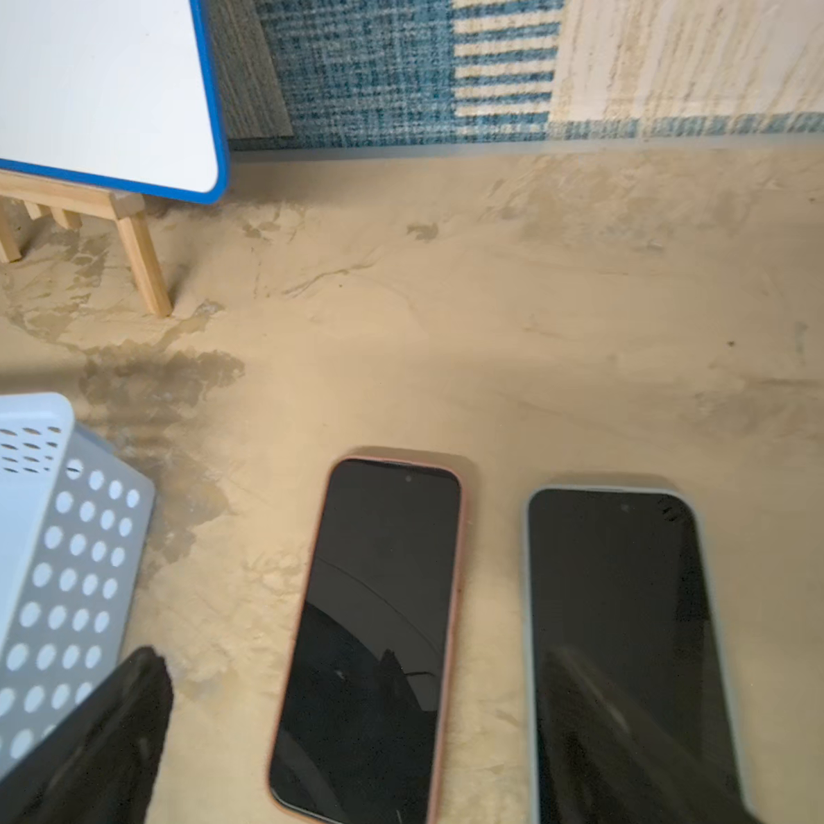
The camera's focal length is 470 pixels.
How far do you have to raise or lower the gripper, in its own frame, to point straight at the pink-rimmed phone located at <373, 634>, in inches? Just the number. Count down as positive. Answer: +3.9
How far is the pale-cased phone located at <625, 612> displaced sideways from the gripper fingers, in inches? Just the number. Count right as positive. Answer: +4.6
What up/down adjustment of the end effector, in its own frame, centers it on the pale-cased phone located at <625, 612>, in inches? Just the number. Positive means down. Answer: +3.0
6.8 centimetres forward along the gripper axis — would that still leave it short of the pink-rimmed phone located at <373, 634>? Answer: yes
